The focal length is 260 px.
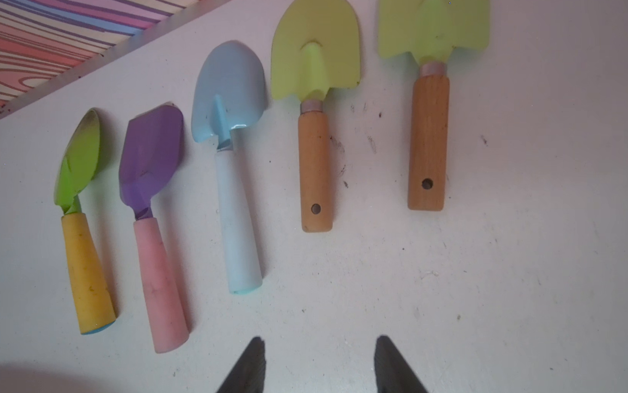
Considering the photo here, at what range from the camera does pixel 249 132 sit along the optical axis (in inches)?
8.80

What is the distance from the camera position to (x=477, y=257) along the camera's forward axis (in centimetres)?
16.5

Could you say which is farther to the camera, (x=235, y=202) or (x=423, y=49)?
(x=235, y=202)

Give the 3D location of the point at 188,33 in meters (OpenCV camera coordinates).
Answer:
(-0.121, -0.146, 0.255)

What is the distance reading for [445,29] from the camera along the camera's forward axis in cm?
16.9

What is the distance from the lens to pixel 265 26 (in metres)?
0.23

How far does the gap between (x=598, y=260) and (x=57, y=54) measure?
0.53 meters

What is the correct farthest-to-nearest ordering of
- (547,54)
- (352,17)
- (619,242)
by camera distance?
(352,17) > (547,54) > (619,242)

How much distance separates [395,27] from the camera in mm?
184

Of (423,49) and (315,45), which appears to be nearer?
(423,49)

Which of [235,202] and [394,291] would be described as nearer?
[394,291]

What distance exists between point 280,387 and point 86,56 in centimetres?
39.9

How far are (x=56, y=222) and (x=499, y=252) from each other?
1.371ft

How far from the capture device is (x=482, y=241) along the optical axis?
0.17m

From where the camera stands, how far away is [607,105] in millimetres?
154

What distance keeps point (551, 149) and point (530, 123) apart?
20 mm

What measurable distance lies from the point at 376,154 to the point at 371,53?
0.07 metres

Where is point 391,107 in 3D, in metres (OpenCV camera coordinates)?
(0.058, -0.061, 0.191)

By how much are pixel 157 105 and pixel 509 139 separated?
0.30 m

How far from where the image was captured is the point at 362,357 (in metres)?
0.18

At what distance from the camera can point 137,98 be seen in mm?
266

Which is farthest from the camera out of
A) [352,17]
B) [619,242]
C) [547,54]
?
[352,17]

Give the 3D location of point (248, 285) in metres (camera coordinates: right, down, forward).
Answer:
(-0.048, 0.061, 0.187)
